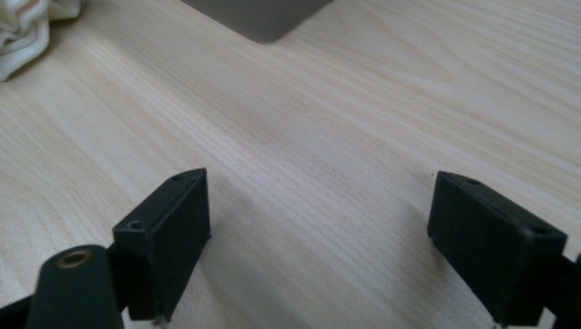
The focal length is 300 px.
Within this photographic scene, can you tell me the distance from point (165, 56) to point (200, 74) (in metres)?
0.023

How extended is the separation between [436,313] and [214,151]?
0.095 m

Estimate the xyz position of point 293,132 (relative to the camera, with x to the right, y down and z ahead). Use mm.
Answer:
(2, -13, 124)

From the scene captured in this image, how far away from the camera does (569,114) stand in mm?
128

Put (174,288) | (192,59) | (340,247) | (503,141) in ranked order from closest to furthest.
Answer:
1. (174,288)
2. (340,247)
3. (503,141)
4. (192,59)

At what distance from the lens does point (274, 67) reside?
143 millimetres

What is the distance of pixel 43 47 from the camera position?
0.149 m

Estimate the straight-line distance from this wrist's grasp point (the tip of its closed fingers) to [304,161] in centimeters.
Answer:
1.0

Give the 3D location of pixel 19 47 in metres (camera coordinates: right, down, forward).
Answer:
(-0.136, -0.059, 0.150)

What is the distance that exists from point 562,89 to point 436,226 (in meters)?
0.104

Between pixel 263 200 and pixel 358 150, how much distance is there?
0.043 meters

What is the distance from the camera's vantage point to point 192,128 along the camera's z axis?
0.125 metres

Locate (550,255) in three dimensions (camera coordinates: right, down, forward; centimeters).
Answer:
(5.1, 1.8, 5.8)

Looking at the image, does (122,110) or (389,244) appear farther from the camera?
(122,110)

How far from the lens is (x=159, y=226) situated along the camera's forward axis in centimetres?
6.0

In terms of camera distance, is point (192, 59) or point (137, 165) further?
point (192, 59)

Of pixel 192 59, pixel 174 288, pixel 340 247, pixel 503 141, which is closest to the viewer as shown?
pixel 174 288

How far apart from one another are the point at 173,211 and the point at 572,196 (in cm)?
13.5

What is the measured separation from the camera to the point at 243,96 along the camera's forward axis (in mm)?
134

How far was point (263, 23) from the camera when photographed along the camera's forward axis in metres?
0.158

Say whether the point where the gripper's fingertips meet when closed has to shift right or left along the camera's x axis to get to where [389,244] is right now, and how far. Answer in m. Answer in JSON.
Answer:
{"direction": "right", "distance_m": 0.025}

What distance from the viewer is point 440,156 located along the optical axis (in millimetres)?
117

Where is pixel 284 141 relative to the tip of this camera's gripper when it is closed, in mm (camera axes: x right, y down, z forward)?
(-11, -16, 9)

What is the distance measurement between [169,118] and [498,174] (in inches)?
5.28

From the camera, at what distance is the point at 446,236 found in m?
0.082

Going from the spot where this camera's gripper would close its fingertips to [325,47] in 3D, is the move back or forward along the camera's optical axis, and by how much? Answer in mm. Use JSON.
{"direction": "forward", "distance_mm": 38}
